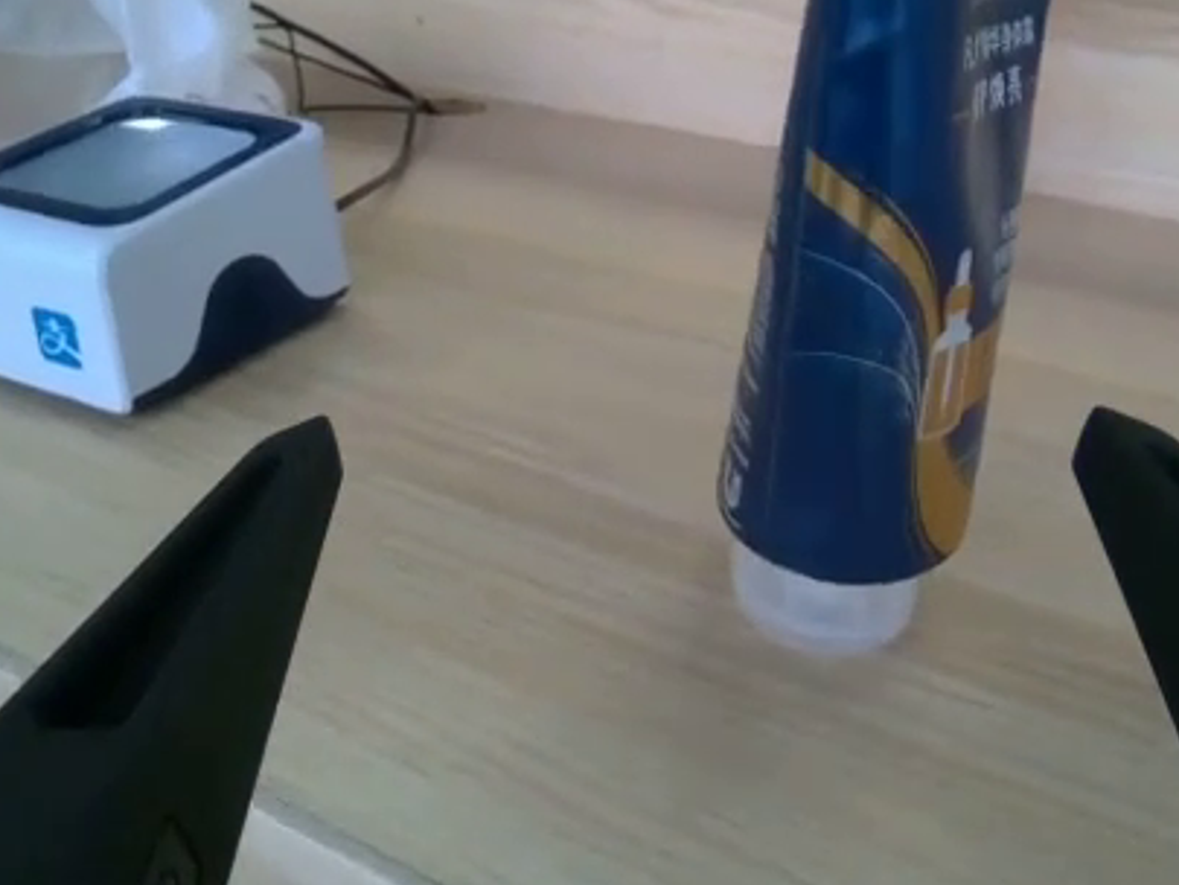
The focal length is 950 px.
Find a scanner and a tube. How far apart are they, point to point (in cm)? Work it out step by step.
Scanner: at (112, 245), depth ≈ 28.4 cm
Tube: at (886, 307), depth ≈ 16.9 cm
Difference across the image ≈ 20.7 cm
Depth difference = 28.4 - 16.9 = 11.5 cm
Total distance = √(difference across the image² + depth difference²) = √(20.7² + 11.5²) = 23.7 cm
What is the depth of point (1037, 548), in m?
0.27
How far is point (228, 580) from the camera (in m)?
0.09
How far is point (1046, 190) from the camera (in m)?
0.51
